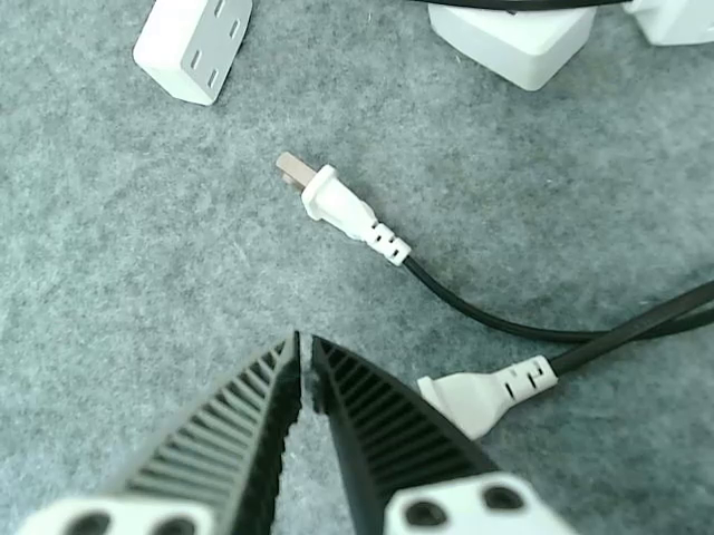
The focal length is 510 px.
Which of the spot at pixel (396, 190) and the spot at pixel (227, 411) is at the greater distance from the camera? spot at pixel (396, 190)
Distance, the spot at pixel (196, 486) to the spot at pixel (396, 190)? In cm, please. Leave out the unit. 10.2
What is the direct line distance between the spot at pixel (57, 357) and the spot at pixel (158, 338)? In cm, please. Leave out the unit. 3.5
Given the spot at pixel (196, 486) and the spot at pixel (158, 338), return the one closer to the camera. spot at pixel (196, 486)
